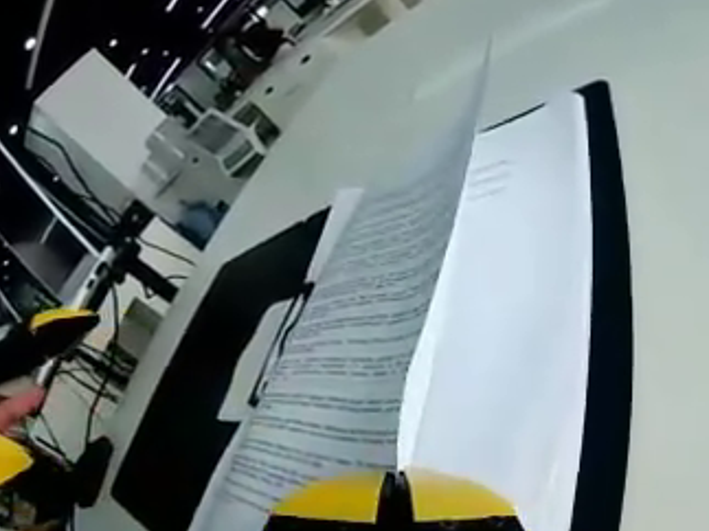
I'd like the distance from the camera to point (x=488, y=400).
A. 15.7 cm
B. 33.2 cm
A
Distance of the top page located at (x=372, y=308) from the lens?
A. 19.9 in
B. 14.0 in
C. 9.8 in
C
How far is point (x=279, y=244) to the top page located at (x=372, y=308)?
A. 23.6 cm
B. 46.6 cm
A
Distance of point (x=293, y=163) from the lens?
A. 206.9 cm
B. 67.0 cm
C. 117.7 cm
B
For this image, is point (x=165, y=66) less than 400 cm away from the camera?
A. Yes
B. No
B
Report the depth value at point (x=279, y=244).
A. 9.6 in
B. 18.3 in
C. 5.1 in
B
